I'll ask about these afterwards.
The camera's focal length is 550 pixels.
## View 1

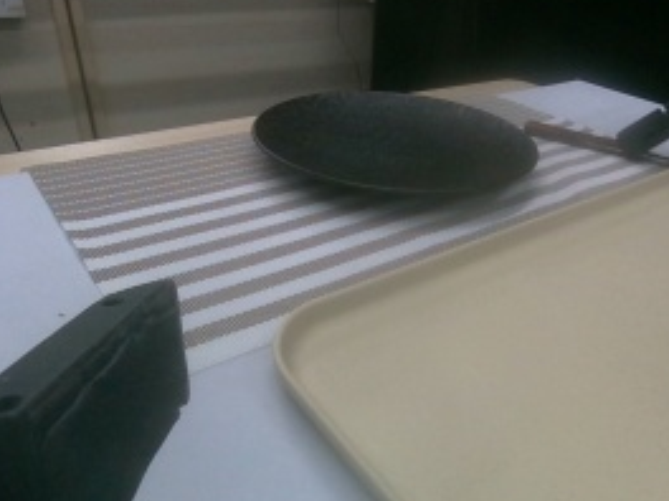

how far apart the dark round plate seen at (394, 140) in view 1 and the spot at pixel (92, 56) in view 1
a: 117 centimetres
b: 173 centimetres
a
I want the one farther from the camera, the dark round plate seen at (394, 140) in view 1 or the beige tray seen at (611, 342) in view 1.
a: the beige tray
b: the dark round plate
b
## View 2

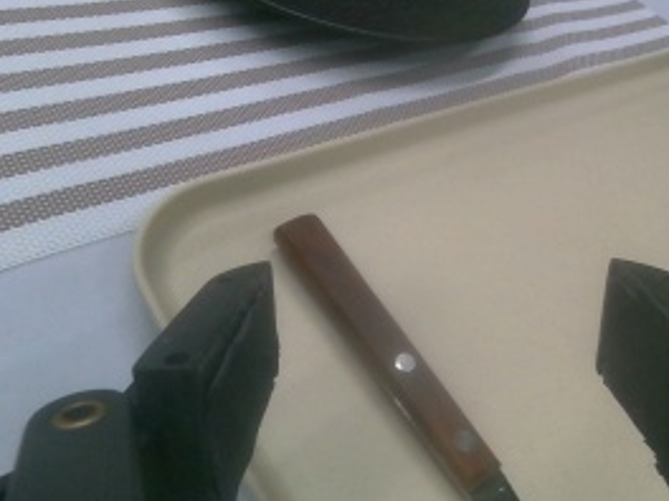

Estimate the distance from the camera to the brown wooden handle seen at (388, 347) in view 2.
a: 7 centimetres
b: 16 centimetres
b
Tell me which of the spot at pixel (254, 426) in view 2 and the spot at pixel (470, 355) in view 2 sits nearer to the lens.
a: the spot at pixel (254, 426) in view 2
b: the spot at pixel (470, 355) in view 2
a
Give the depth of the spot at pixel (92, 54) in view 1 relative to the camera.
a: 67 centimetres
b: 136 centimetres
b
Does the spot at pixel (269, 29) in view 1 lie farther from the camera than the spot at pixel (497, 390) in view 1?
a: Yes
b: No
a
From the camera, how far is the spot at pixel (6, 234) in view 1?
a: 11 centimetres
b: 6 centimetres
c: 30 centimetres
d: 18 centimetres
c
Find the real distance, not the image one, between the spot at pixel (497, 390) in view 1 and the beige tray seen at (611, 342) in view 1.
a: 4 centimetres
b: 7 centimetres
b
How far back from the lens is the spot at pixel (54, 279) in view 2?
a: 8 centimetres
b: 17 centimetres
b
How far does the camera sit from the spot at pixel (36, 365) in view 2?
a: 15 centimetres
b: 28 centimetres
a
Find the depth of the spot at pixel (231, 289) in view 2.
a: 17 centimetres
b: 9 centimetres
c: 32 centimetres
b
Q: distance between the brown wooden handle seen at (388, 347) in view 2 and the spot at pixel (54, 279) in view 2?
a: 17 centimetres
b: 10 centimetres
b
